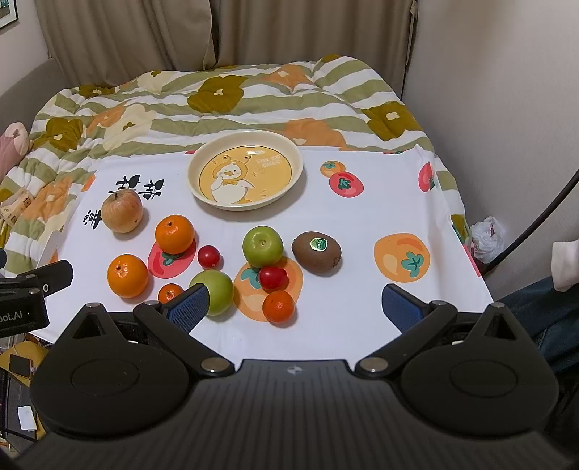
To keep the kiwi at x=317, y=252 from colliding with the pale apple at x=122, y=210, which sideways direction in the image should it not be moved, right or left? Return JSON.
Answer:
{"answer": "left"}
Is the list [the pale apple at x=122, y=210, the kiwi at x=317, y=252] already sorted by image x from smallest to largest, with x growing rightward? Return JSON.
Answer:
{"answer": "yes"}
